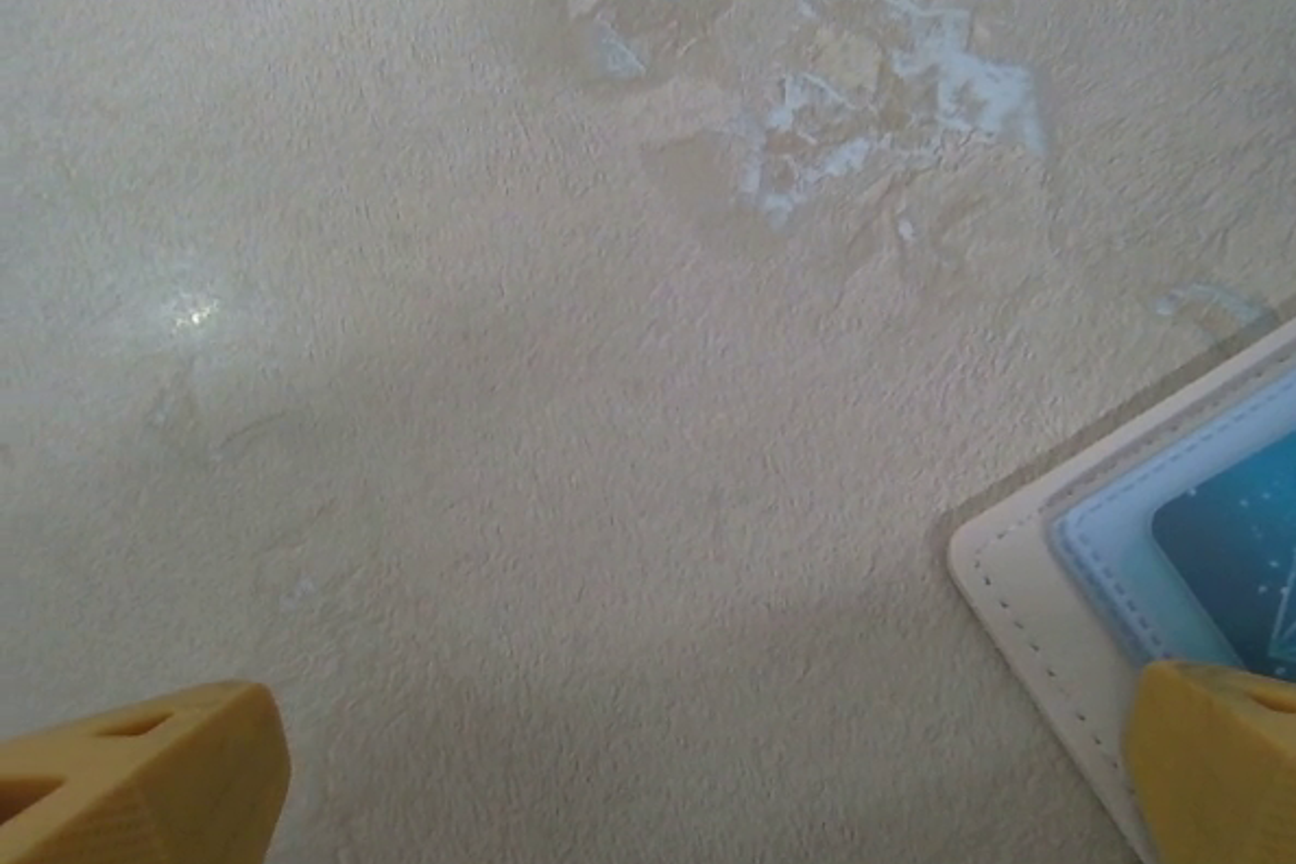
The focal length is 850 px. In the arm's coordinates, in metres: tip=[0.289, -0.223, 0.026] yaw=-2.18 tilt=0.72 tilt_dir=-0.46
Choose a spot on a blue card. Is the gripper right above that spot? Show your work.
Blue card: pixel (1281, 544)
Going straight down, the gripper lands at: (708, 699)
Error right in the image ~ 0.066 m
Error up in the image ~ 0.018 m
Image right, in the arm's axes = (cos(yaw), sin(yaw)) = (cos(-2.18), sin(-2.18)) = (-0.572, -0.820)
Image up, in the arm's axes = (-sin(yaw), cos(yaw)) = (0.820, -0.572)
Move = error right * image right + error up * image up = 0.066 * (-0.572, -0.820) + 0.018 * (0.820, -0.572) = (-0.023, -0.064) m
New position = tip + move = (0.289, -0.223) + (-0.023, -0.064) = (0.266, -0.287) m
Length of the move = sqrt((-0.023)**2 + (-0.064)**2) = 0.068 m
Lined up (within 0.02 m)? 0.068 >= 0.02, so no
